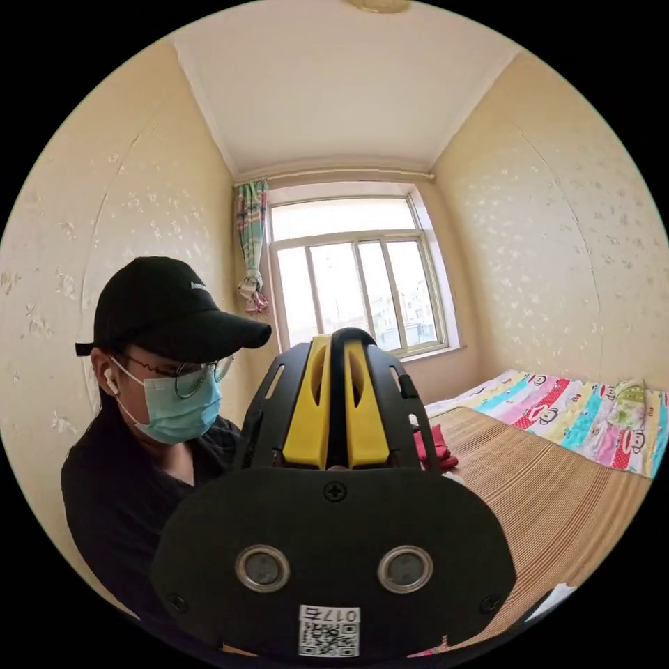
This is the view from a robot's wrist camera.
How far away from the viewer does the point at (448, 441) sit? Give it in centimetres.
approx. 80.9 centimetres
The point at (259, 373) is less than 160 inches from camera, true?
yep
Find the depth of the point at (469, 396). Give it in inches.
approx. 45.3 inches
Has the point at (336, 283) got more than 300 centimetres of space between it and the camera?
nope
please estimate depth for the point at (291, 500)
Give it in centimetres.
approx. 4.2 centimetres
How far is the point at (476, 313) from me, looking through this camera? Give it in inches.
approx. 64.2 inches
